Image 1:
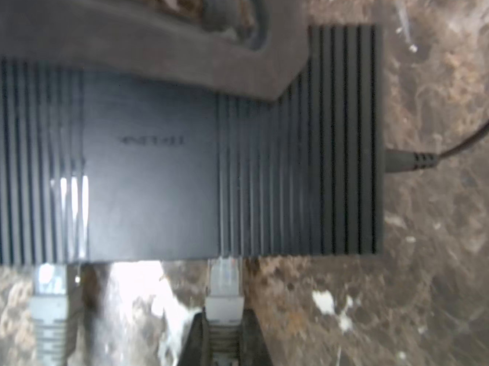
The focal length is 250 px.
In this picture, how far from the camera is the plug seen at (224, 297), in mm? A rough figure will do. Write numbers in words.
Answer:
eighty-five millimetres
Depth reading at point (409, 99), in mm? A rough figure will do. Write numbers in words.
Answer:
one hundred eight millimetres
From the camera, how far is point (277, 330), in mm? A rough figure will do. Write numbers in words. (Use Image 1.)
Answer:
one hundred three millimetres
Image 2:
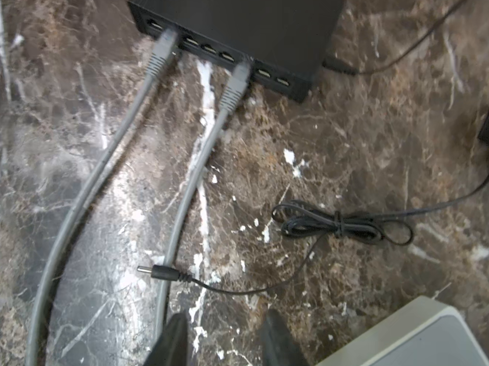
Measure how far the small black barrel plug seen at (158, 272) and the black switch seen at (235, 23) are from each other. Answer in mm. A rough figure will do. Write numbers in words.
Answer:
one hundred sixty-six millimetres
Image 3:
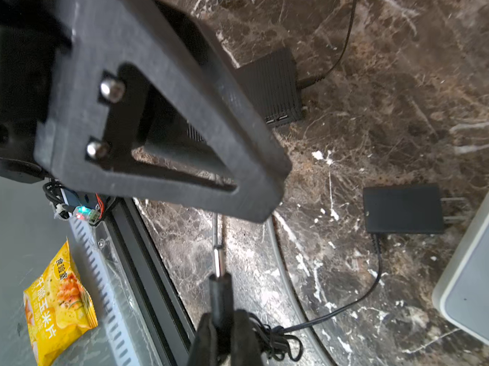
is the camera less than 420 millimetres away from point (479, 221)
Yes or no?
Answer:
yes
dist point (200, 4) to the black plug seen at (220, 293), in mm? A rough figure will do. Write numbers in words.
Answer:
three hundred eighty-four millimetres
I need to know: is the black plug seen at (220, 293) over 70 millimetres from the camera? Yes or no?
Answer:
yes
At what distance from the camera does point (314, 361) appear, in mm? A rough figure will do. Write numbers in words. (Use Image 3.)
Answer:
two hundred twenty-four millimetres
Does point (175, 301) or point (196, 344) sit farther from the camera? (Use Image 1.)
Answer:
point (175, 301)
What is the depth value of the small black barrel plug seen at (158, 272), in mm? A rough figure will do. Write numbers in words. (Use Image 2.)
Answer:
one hundred sixty millimetres
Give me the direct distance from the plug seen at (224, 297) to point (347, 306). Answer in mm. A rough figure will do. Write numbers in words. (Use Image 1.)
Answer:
fifty-six millimetres
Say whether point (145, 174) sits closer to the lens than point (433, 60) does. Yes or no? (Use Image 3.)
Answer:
yes
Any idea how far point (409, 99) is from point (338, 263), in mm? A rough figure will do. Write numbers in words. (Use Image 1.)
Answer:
seventy millimetres
